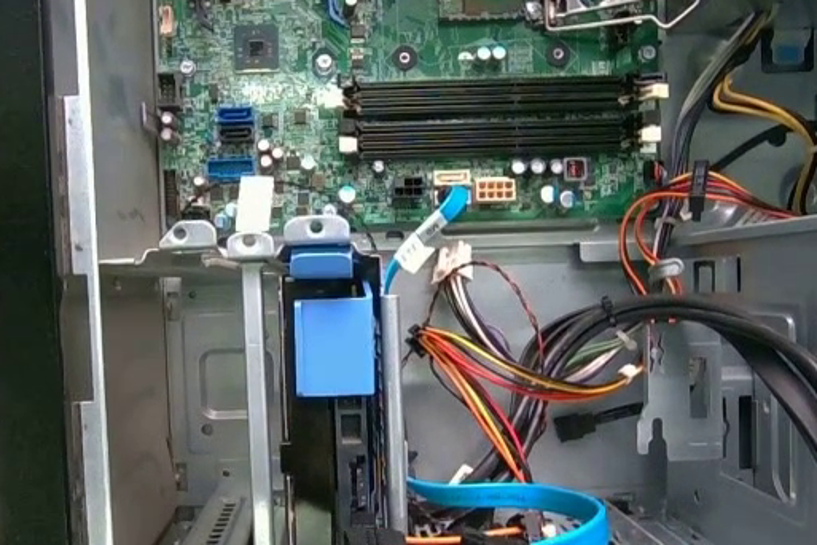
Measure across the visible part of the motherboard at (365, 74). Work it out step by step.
Real size ≈ 23.5 cm
Edge pixels: (158, 74), (653, 74)
Size in the image = 653 - 158 = 495 px
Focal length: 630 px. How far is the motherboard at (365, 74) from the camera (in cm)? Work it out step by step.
Distance from the camera = focal length · real size / size in the image = 630 · 23.5 / 495 = 29.9 cm
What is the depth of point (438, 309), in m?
0.317
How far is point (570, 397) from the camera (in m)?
0.252
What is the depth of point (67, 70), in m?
0.156
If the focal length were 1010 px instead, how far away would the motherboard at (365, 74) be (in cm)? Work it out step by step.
Distance from the camera = focal length · real size / size in the image = 1010 · 23.5 / 495 = 47.9 cm
